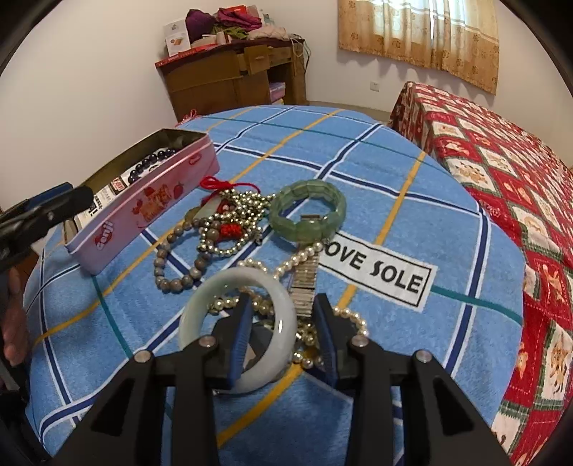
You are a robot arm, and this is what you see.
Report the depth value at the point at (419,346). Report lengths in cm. About 9.4 centimeters.
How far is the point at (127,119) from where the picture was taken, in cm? About 88.5 centimeters.
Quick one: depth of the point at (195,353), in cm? About 6.7 centimeters.
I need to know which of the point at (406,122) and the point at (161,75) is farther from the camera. The point at (161,75).
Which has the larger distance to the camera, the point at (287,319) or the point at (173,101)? The point at (173,101).
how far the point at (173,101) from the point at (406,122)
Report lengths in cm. About 138.9 centimeters.
